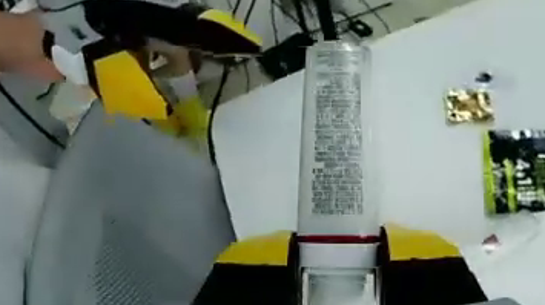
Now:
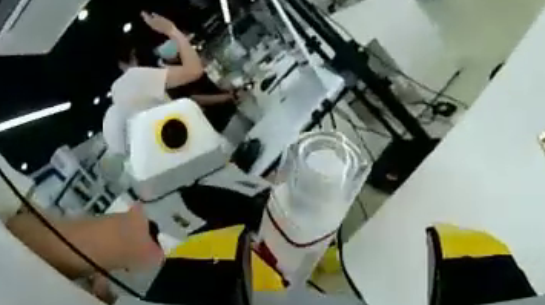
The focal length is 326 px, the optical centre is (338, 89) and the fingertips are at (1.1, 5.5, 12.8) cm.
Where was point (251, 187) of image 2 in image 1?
[166, 1]
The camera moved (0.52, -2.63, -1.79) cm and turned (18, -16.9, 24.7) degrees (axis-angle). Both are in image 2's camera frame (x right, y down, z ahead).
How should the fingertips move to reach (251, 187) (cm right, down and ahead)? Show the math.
Match in image 1: (166, 1)
Lens distortion: too large to triangulate
Depth by eye: about 21.9 cm
Right of the camera: about -6.3 cm
Down from the camera: about 7.1 cm
From the fingertips = (right, down, depth) - fingertips = (-6.3, 7.1, 21.9) - (1.1, 5.5, 12.8) = (-7.4, 1.6, 9.1) cm
Between the fingers? no
